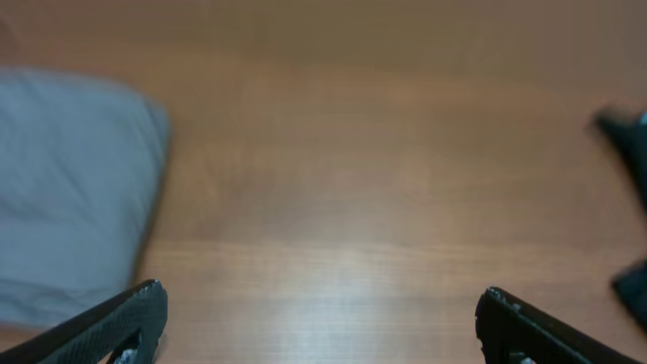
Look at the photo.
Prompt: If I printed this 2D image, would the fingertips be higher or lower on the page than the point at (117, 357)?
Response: Higher

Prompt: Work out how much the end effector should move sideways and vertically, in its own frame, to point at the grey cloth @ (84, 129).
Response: 271 mm left, 35 mm down

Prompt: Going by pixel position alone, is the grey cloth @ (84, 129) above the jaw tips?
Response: Yes

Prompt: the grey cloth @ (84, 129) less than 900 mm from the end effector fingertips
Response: Yes

